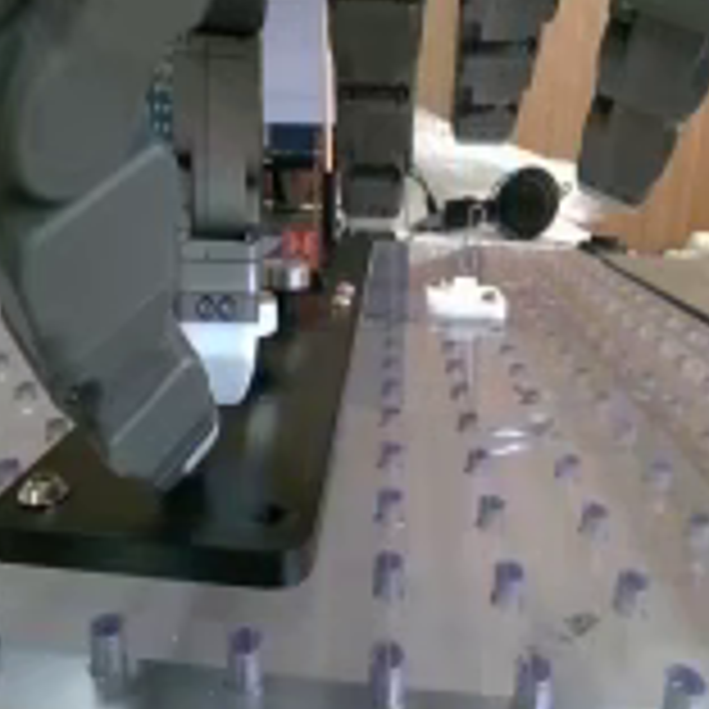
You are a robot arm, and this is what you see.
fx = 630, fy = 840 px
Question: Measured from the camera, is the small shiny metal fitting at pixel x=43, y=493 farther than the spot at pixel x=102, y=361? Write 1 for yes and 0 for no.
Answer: 1

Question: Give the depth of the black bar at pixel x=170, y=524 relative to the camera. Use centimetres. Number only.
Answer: 12.6

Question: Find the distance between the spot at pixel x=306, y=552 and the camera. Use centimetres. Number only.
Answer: 12.2

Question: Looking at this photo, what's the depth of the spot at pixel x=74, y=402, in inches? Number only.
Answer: 3.5

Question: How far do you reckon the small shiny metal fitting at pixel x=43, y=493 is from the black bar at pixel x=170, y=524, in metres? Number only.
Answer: 0.030

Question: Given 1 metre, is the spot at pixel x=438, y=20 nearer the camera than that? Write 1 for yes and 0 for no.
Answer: 0

